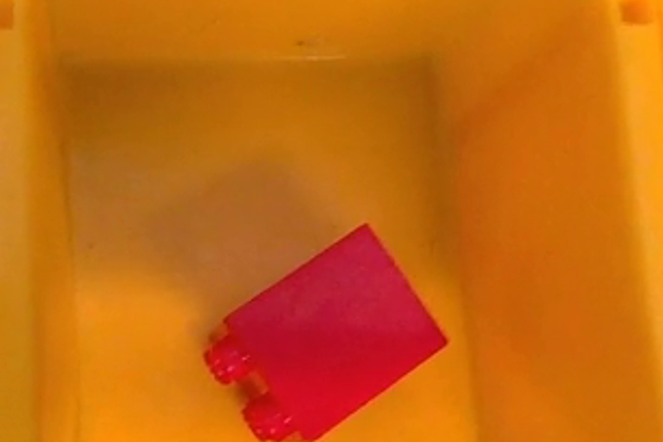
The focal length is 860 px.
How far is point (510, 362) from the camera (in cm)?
19.8
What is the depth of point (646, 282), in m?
0.144
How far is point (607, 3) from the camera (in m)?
0.151
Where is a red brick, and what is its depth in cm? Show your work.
Position in the image: (328, 339)
Endpoints: (245, 395), (408, 284)
Apparent size = sqrt((408 - 245)**2 + (395 - 284)**2) = 197 px
Physical size ~ 4.3 cm
Distance from the camera = focal length * physical size / apparent size = 860 * 4.3 / 197 = 18.8 cm
